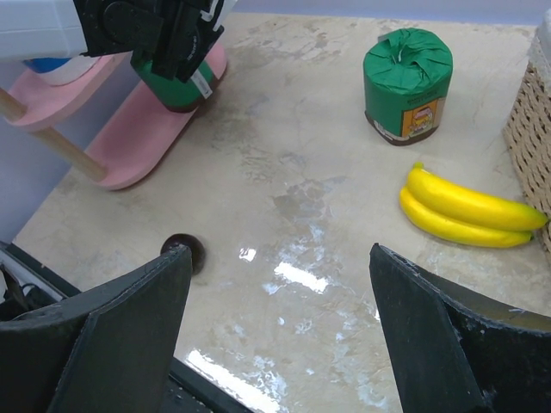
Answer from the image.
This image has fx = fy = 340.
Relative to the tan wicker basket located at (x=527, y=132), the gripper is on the left.
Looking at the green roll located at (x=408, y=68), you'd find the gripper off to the left in this shot.
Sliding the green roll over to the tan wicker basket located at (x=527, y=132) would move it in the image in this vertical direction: down.
